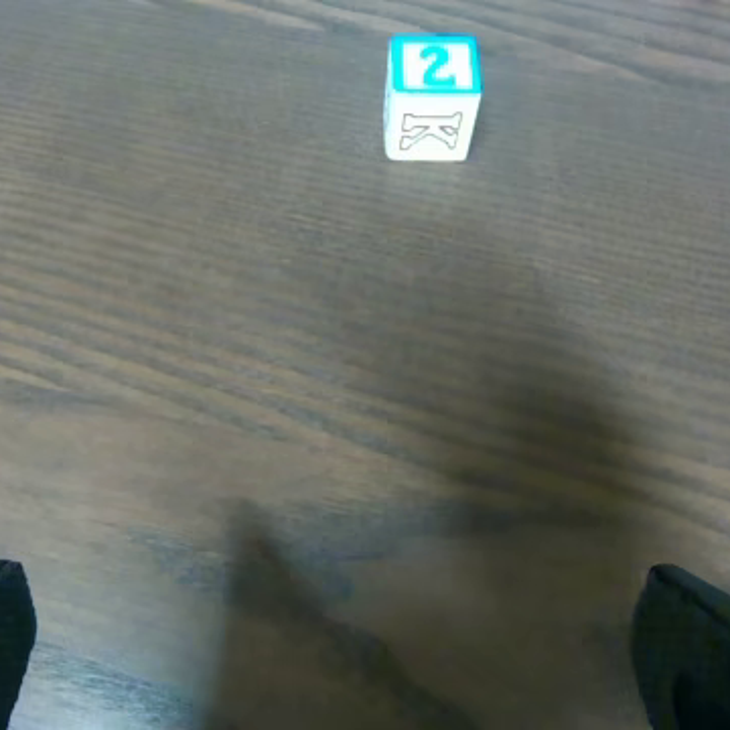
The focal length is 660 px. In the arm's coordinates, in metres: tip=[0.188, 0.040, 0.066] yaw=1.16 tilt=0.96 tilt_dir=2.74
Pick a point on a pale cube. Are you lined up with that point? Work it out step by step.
Pale cube: pixel (432, 63)
Going straight down, the gripper lands at: (324, 651)
Offset right in the picture ~ 0.033 m
Offset up in the picture ~ 0.177 m
Picture right, in the arm's axes = (cos(yaw), sin(yaw)) = (cos(1.16), sin(1.16)) = (0.399, 0.917)
Picture up, in the arm's axes = (-sin(yaw), cos(yaw)) = (-0.917, 0.399)
Move = offset right * picture right + offset up * picture up = 0.033 * (0.399, 0.917) + 0.177 * (-0.917, 0.399) = (-0.149, 0.101) m
Target = tip + move = (0.188, 0.040) + (-0.149, 0.101) = (0.039, 0.141) m
Distance to move = sqrt((-0.149)**2 + 0.101**2) = 0.180 m
Lined up (within 0.02 m)? 0.180 >= 0.02, so no
